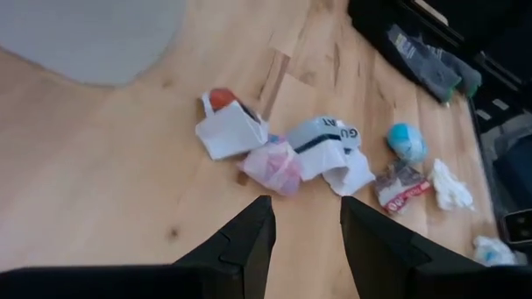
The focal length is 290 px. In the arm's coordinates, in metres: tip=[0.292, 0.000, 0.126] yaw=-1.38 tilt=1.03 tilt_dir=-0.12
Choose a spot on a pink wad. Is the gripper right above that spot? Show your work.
Pink wad: at (272, 167)
Spot straight below the gripper: (216, 276)
Offset right in the image ≈ 0.027 m
Offset up in the image ≈ 0.085 m
Image right, in the arm's axes = (cos(yaw), sin(yaw)) = (cos(-1.38), sin(-1.38)) = (0.190, -0.982)
Image up, in the arm's axes = (-sin(yaw), cos(yaw)) = (0.982, 0.190)
Move = offset right × image right + offset up × image up = 0.027 × (0.190, -0.982) + 0.085 × (0.982, 0.190) = (0.089, -0.010) m
Goal = tip + move = (0.292, 0.000) + (0.089, -0.010) = (0.381, -0.010) m
Distance to move = √(0.089² + (-0.010)²) = 0.090 m
Lined up (within 0.02 m)? 0.090 ≥ 0.02, so no
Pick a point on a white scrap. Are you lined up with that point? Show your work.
White scrap: at (454, 197)
Spot straight below the gripper: (216, 276)
Offset right in the image ≈ 0.276 m
Offset up in the image ≈ 0.115 m
Image right, in the arm's axes = (cos(yaw), sin(yaw)) = (cos(-1.38), sin(-1.38)) = (0.190, -0.982)
Image up, in the arm's axes = (-sin(yaw), cos(yaw)) = (0.982, 0.190)
Move = offset right × image right + offset up × image up = 0.276 × (0.190, -0.982) + 0.115 × (0.982, 0.190) = (0.165, -0.249) m
Goal = tip + move = (0.292, 0.000) + (0.165, -0.249) = (0.457, -0.249) m
Distance to move = √(0.165² + (-0.249)²) = 0.299 m
Lined up (within 0.02 m)? 0.299 ≥ 0.02, so no
